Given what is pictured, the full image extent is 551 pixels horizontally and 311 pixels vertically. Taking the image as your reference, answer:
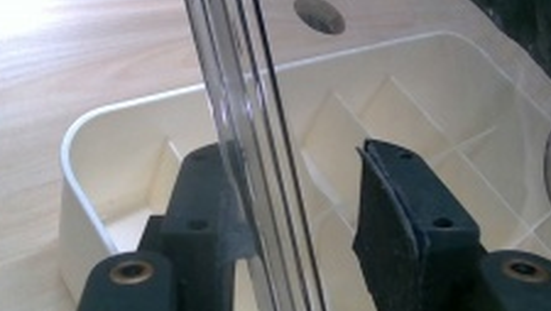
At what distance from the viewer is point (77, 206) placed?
0.179 meters

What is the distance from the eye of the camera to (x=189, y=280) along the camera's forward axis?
77 mm

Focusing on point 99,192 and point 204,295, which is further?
point 99,192

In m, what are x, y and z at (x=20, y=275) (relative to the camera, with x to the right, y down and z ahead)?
(-0.110, 0.052, 0.222)

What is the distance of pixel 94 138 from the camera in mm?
200

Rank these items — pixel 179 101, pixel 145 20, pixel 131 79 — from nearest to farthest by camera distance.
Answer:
pixel 179 101, pixel 131 79, pixel 145 20

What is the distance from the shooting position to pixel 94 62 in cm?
31.3

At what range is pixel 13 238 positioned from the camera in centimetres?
22.9

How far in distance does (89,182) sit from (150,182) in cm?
3.8

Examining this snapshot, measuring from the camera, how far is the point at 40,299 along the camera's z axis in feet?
0.718

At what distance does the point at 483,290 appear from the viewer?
69mm

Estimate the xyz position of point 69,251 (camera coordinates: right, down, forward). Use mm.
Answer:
(-81, 38, 205)

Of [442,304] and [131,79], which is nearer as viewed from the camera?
[442,304]

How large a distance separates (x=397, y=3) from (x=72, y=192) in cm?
12.7

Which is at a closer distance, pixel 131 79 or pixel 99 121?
pixel 99 121

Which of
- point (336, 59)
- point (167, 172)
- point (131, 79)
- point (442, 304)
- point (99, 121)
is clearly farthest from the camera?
point (131, 79)

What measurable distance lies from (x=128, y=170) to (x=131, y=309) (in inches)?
7.02

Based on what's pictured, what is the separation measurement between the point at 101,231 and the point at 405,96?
0.369ft

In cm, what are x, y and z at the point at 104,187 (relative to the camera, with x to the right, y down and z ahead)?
(-7.6, 1.4, 23.2)

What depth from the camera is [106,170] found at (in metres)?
0.224

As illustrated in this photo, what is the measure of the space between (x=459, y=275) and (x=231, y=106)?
44 mm

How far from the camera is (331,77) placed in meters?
0.158

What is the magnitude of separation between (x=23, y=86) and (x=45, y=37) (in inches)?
1.70
